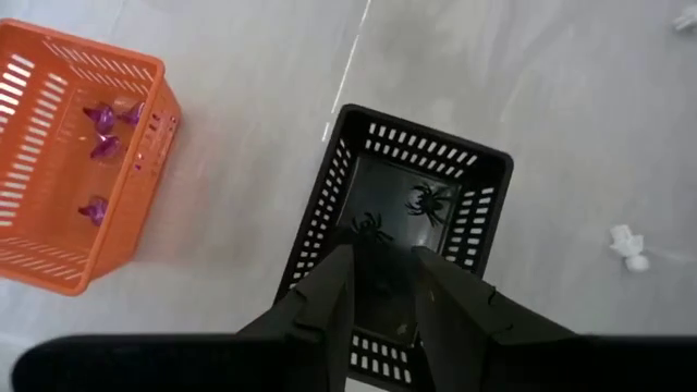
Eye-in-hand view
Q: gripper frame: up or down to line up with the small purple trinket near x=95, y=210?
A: down
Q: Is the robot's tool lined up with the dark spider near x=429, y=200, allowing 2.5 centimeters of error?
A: no
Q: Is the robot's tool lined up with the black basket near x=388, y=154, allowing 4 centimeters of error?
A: yes
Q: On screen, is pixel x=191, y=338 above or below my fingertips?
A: below
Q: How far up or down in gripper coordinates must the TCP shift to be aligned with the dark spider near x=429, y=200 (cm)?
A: 3.6 centimeters down
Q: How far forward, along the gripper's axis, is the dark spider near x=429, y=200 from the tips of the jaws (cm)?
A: 15.1 centimeters
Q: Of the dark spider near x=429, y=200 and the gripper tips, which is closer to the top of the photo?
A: the dark spider near x=429, y=200
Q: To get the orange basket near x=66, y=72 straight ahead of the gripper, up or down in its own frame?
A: up
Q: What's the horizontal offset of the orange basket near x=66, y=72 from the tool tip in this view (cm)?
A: 22.4 centimeters left
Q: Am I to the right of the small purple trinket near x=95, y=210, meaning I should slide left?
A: yes
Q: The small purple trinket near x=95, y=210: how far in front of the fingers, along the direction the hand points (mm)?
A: 145 millimeters
